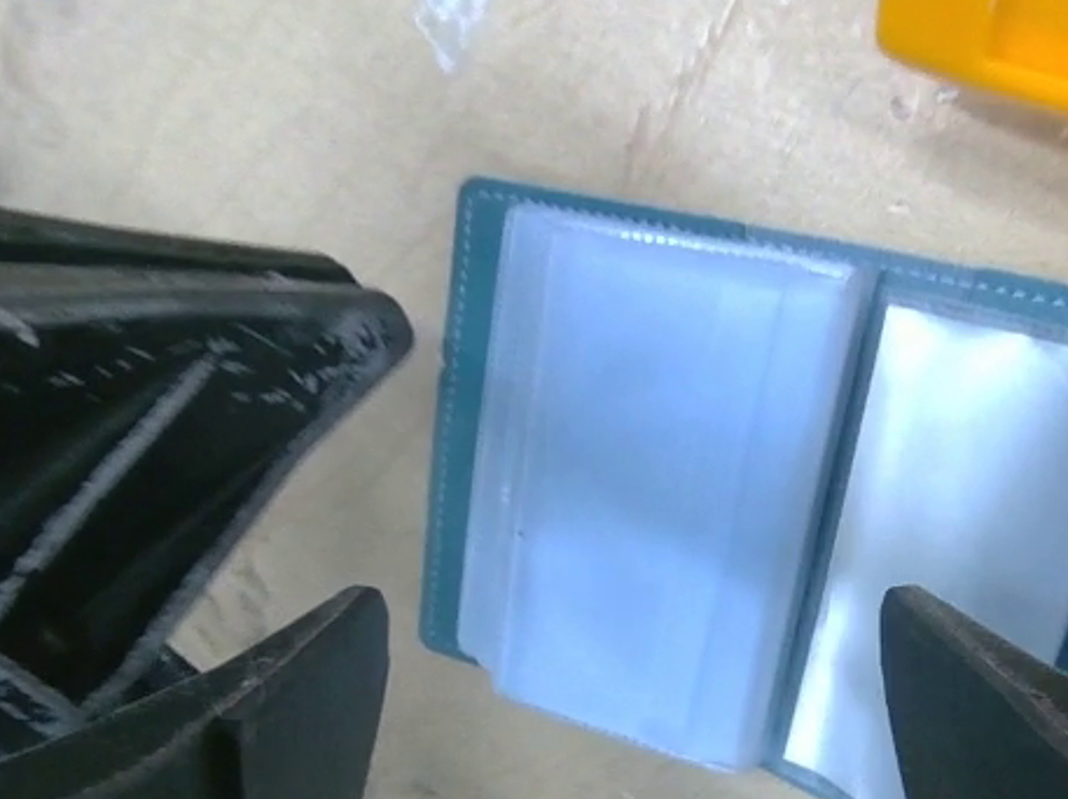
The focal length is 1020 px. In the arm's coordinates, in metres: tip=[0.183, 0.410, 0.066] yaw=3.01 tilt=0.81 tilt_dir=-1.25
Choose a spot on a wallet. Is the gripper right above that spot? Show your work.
Wallet: at (779, 424)
Where the gripper would land: (730, 548)
Offset right in the picture ~ 0.010 m
Offset up in the picture ~ 0.024 m
Picture right, in the arm's axes = (cos(yaw), sin(yaw)) = (cos(3.01), sin(3.01)) = (-0.991, 0.131)
Picture up, in the arm's axes = (-sin(yaw), cos(yaw)) = (-0.131, -0.991)
Move = offset right * picture right + offset up * picture up = 0.010 * (-0.991, 0.131) + 0.024 * (-0.131, -0.991) = (-0.013, -0.022) m
Goal = tip + move = (0.183, 0.410) + (-0.013, -0.022) = (0.170, 0.388) m
Distance to move = sqrt((-0.013)**2 + (-0.022)**2) = 0.026 m
Lined up (within 0.02 m)? 0.026 >= 0.02, so no
